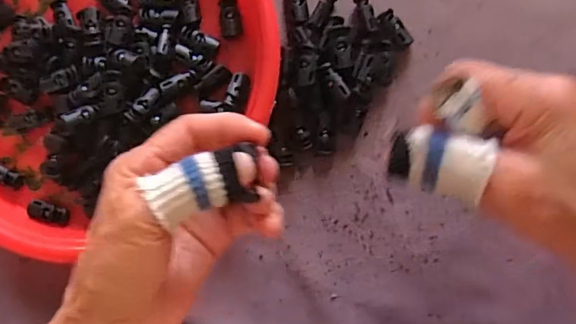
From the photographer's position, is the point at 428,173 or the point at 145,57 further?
the point at 145,57

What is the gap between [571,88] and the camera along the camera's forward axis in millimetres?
228

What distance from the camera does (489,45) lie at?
34.4 cm

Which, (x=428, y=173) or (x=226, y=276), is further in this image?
(x=226, y=276)

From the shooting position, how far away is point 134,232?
0.208 meters

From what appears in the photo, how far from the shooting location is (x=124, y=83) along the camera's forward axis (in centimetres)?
32.1

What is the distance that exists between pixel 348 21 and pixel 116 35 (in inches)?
6.08

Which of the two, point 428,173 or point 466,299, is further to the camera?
point 466,299

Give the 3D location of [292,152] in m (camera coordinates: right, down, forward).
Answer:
(0.001, -0.007, 0.339)

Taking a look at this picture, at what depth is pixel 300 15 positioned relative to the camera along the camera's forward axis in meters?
0.344

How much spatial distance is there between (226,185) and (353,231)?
14.4 centimetres

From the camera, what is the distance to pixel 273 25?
323 millimetres

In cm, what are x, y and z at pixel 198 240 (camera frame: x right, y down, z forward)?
(-4.7, 4.0, 26.1)

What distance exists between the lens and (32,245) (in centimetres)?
33.1

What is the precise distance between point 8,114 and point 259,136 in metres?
0.221

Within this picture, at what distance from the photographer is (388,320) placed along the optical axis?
13.21 inches

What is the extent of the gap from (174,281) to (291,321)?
0.370 ft

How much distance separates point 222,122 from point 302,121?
106mm

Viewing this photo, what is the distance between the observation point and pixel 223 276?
33.9cm

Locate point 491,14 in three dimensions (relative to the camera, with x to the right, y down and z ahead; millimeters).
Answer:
(127, -94, 343)

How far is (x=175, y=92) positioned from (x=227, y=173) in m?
0.131
